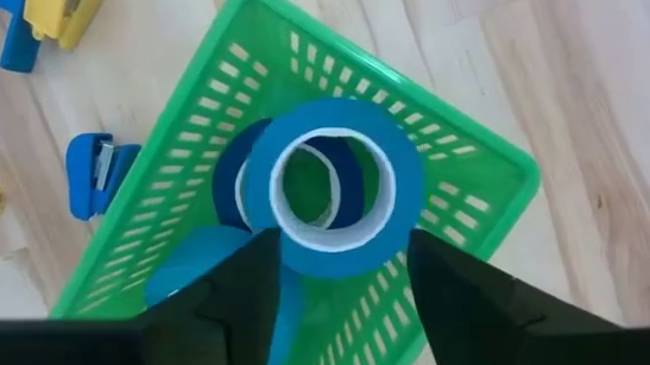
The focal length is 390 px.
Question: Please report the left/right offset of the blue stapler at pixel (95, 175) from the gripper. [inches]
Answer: 4.2 inches left

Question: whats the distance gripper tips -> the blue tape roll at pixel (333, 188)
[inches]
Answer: 1.8 inches

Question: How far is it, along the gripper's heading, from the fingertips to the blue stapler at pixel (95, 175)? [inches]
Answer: 2.6 inches

